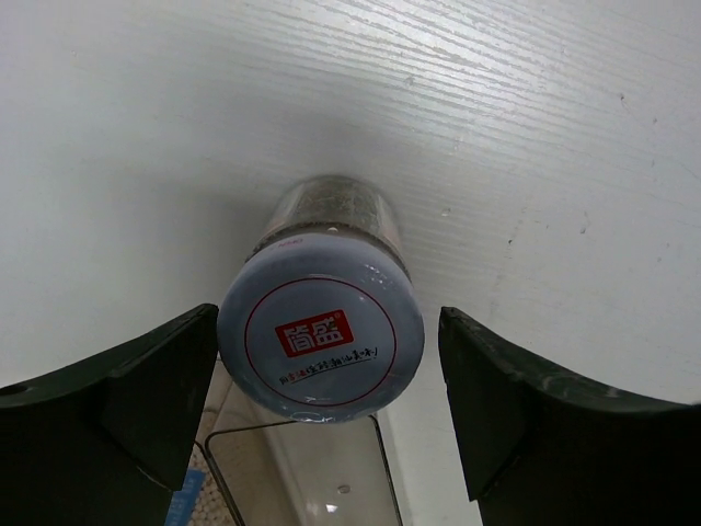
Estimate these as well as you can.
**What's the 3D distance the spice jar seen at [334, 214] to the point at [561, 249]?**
13.5 cm

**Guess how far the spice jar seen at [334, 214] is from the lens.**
13.4 cm

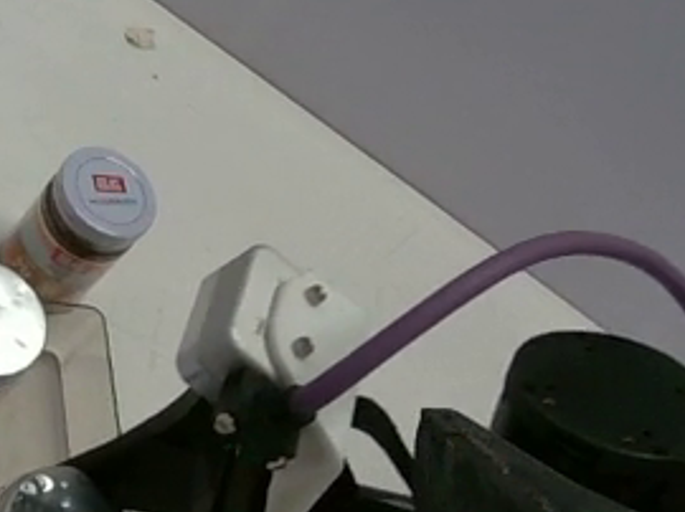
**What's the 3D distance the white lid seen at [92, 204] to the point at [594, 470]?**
35.9 cm

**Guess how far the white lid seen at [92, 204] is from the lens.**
54.7 cm

